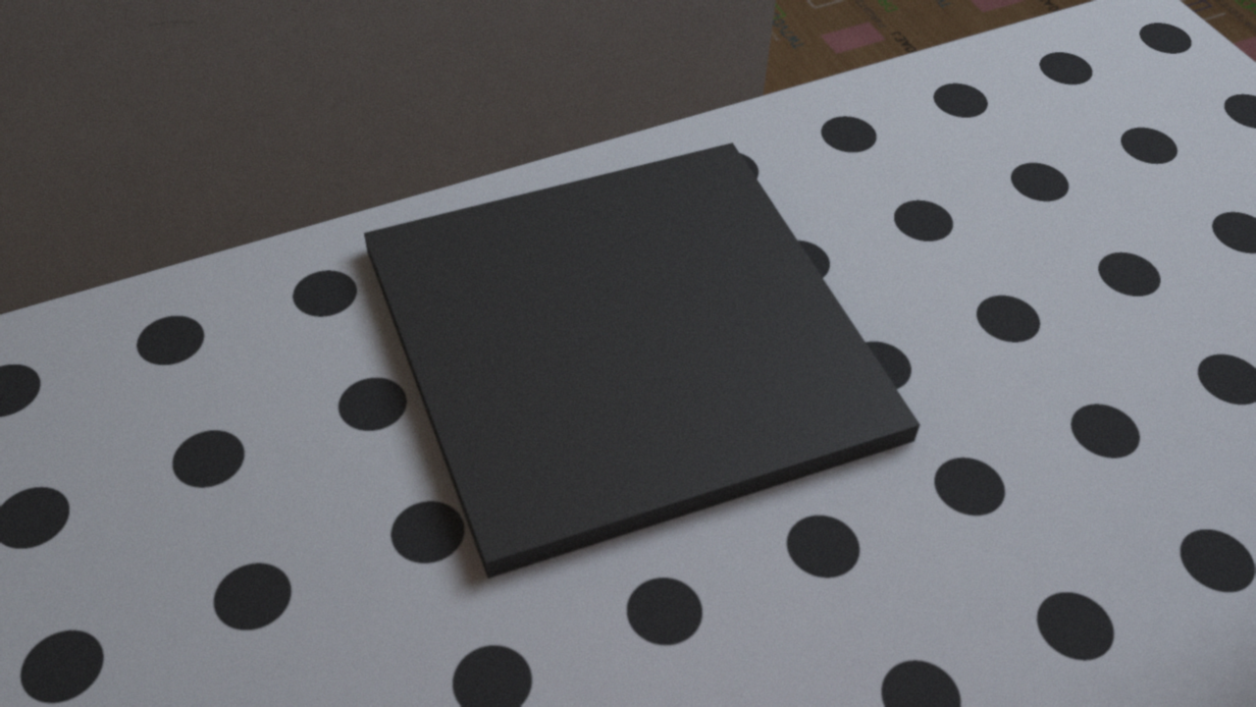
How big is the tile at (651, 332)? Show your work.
Physical span ≈ 8.9 cm
Edge pixels: (424, 406), (822, 278)
Span in pixels = √((822 − 424)² + (406 − 278)²) = 418 px
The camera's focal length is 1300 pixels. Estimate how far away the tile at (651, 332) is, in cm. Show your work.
Distance from the camera = focal length × physical span ÷ span in pixels = 1300 × 8.9 ÷ 418 = 27.7 cm
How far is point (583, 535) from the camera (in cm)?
23.8
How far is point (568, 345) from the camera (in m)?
0.27
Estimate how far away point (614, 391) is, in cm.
25.9
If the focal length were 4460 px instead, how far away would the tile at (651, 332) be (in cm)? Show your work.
Distance from the camera = focal length × physical span ÷ span in pixels = 4460 × 8.9 ÷ 418 = 95.0 cm
